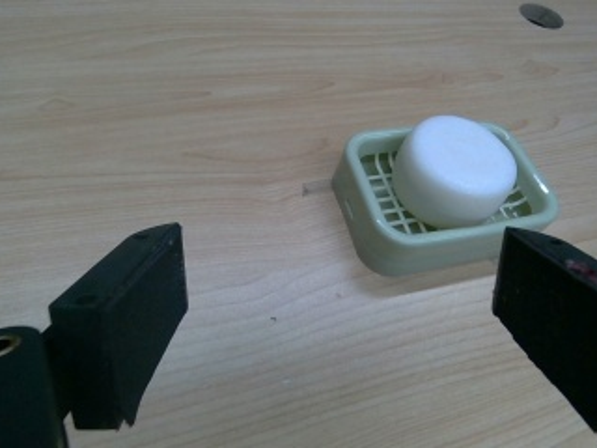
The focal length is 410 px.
| the dish at x=426, y=247 depth value | 0.216 meters |
| camera depth of the spot at pixel x=146, y=109 | 0.281 meters |
| farther from viewpoint the spot at pixel x=198, y=351 vs the spot at pixel x=383, y=109 | The spot at pixel x=383, y=109 |
| viewer distance to the spot at pixel x=299, y=383 | 0.196 meters |
| the bar at x=454, y=170 z-depth | 0.216 meters |
| depth at the spot at pixel x=68, y=127 | 0.262 meters |
| line length the dish at x=426, y=247 to the spot at pixel x=6, y=159 | 0.250 meters |
